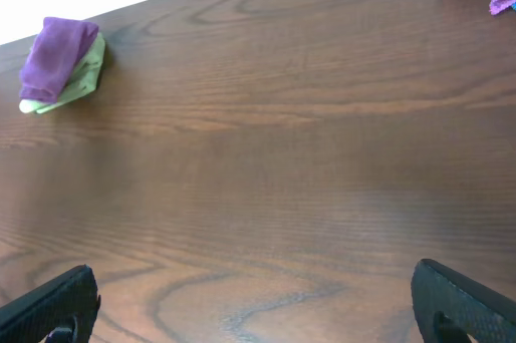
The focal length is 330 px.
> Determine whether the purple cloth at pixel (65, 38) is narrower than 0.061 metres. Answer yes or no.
No
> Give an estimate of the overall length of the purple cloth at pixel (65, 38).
15.0 centimetres
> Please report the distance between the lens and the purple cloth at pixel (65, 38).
55.0 centimetres
